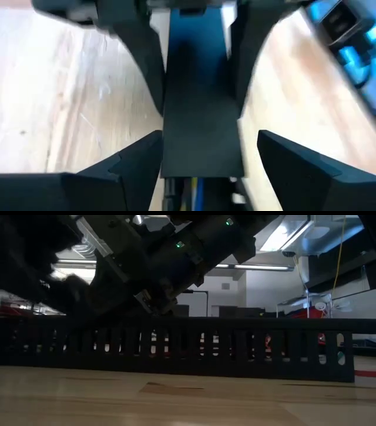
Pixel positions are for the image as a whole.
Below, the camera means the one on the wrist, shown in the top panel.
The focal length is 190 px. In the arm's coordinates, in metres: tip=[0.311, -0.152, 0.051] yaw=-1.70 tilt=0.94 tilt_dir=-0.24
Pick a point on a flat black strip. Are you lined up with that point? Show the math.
Flat black strip: pixel (199, 117)
Spot straight below the gripper: (204, 145)
Offset right in the picture: about -0.003 m
Offset up in the picture: about 0.019 m
Picture right, in the arm's axes = (cos(yaw), sin(yaw)) = (cos(-1.70), sin(-1.70)) = (-0.129, -0.992)
Picture up, in the arm's axes = (-sin(yaw), cos(yaw)) = (0.992, -0.129)
Move = offset right * picture right + offset up * picture up = -0.003 * (-0.129, -0.992) + 0.019 * (0.992, -0.129) = (0.019, 0.001) m
New position = tip + move = (0.311, -0.152) + (0.019, 0.001) = (0.330, -0.151) m
Distance to move = sqrt(0.019^2 + 0.001^2) = 0.019 m
Lined up (within 0.02 m)? 0.019 < 0.02, so yes
